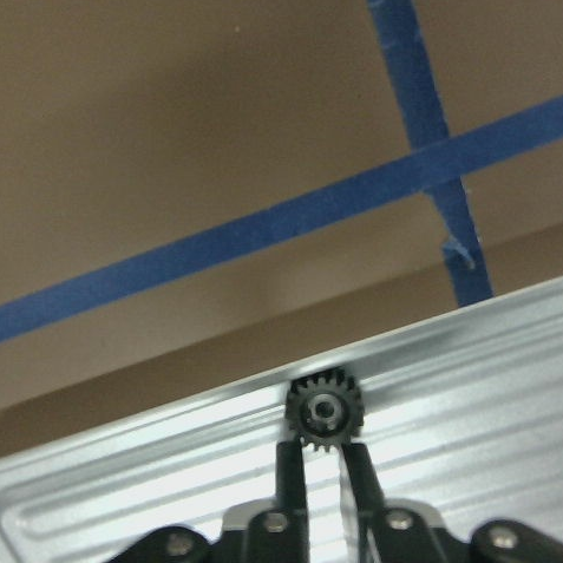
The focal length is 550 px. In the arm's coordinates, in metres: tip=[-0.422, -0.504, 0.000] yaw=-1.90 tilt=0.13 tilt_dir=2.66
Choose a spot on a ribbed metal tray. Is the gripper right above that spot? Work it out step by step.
Ribbed metal tray: pixel (516, 386)
Going straight down, the gripper lands at: (320, 470)
Offset right in the image ≈ 0.054 m
Offset up in the image ≈ 0.027 m
Image right, in the arm's axes = (cos(yaw), sin(yaw)) = (cos(-1.90), sin(-1.90)) = (-0.323, -0.946)
Image up, in the arm's axes = (-sin(yaw), cos(yaw)) = (0.946, -0.323)
Move = offset right * image right + offset up * image up = 0.054 * (-0.323, -0.946) + 0.027 * (0.946, -0.323) = (0.008, -0.060) m
Goal = tip + move = (-0.422, -0.504) + (0.008, -0.060) = (-0.414, -0.564) m
Length of the move = sqrt(0.008^2 + (-0.060)^2) = 0.061 m
Lined up (within 0.02 m)? 0.061 >= 0.02, so no
